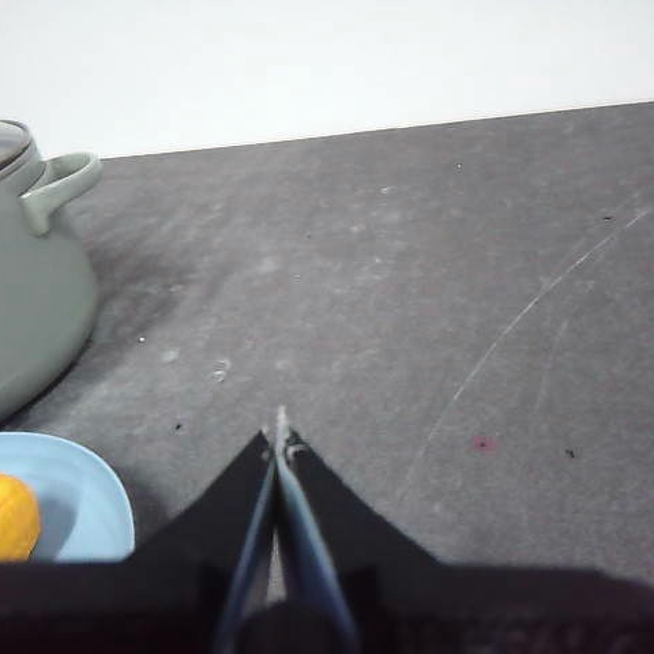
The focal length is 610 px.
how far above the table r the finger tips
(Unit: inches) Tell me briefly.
I'd estimate 4.8 inches.
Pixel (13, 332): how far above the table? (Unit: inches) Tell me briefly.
It's 2.4 inches up.
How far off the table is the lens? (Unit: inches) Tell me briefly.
The camera is at 8.5 inches.
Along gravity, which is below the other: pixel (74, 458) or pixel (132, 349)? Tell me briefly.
Pixel (132, 349) is lower.
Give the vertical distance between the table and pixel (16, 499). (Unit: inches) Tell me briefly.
Its height is 1.3 inches.
